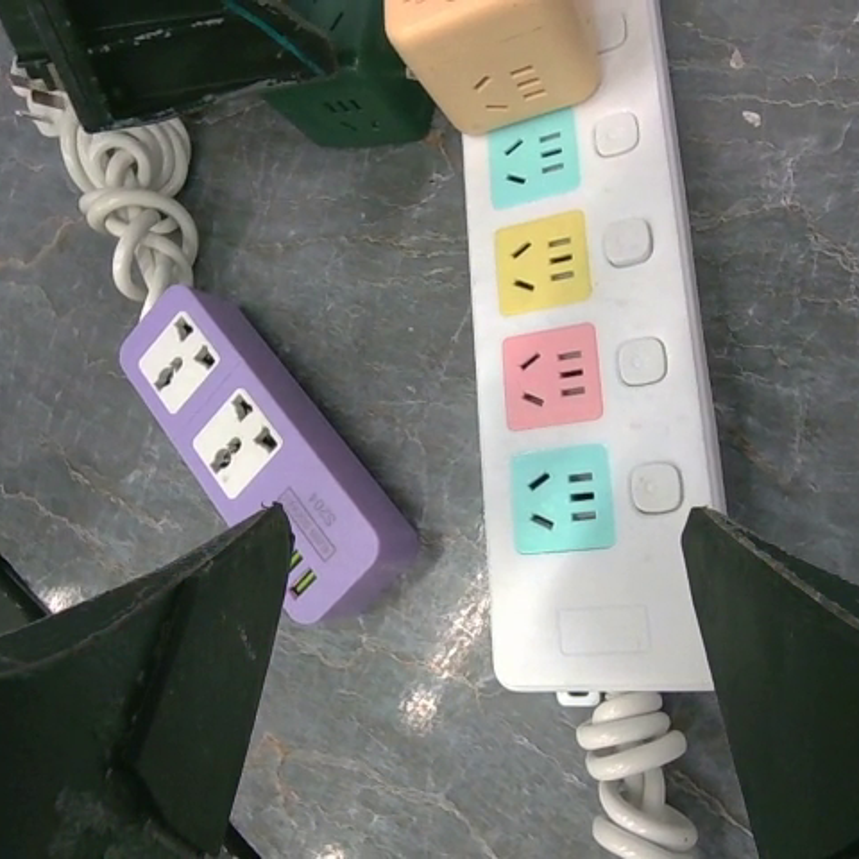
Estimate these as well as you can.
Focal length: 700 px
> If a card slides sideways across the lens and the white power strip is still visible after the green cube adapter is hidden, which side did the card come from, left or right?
left
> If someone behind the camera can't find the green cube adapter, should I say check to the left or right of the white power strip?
left
